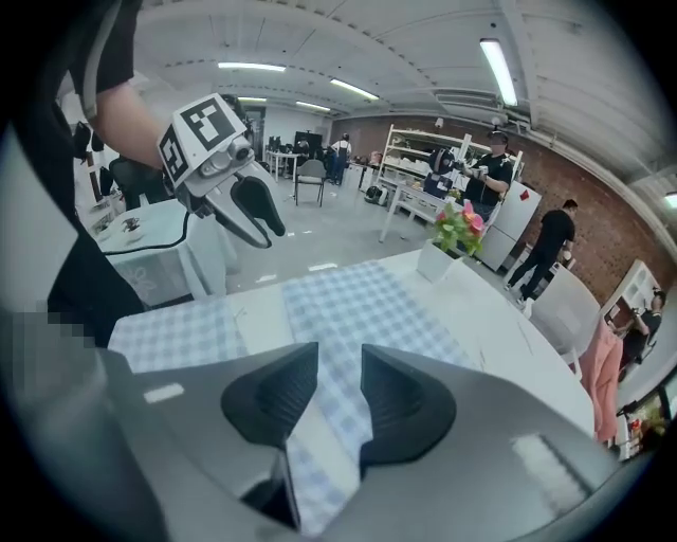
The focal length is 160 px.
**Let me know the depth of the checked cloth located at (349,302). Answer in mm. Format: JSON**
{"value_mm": 218}

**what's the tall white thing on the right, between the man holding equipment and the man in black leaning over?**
a white fridge

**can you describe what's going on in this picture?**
a fisheye view from a gripper over a white table with checked cloth and a flower pot, with someone holding another gripper on the left and several people working around a large room.

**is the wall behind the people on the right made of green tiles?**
no, it's reddish-brown brick

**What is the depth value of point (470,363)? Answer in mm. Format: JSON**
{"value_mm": 163}

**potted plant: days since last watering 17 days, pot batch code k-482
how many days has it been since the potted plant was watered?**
it's been 17 days since the potted plant was last watered.

